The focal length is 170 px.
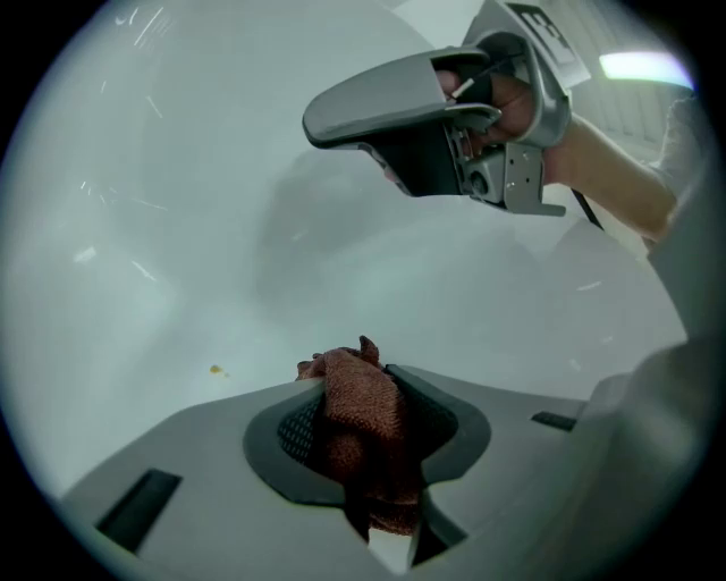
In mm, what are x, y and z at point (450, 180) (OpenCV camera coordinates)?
(74, -94, 123)

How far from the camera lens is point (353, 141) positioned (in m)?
0.10

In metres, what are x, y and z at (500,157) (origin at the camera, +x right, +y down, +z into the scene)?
(0.090, -0.088, 0.077)

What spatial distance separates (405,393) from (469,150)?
175 mm

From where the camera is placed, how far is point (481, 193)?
0.341ft

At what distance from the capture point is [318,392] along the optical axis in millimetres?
79

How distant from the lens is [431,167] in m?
0.12

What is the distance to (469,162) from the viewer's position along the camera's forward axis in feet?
0.32

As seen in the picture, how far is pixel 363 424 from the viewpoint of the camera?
6.7 centimetres

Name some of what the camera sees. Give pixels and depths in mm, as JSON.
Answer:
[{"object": "reddish-brown cloth", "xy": [363, 437], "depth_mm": 67}]

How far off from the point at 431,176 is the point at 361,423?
0.577ft

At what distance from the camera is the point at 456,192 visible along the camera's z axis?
130mm

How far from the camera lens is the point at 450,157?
0.11 meters
